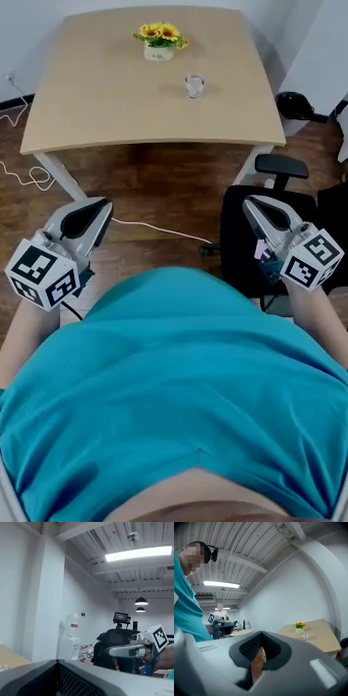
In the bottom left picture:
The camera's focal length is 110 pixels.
Between the point at 17,591 and the point at 4,584, which is nearer the lens?
In the comparison between the point at 4,584 and the point at 17,591, the closer to the camera is the point at 4,584.

Between the point at 111,559 and the point at 95,597, which is nearer the lens?
In the comparison between the point at 95,597 and the point at 111,559, the closer to the camera is the point at 111,559.

Between the point at 90,578 and the point at 36,614, which is nearer the lens?
In the comparison between the point at 36,614 and the point at 90,578, the closer to the camera is the point at 36,614.

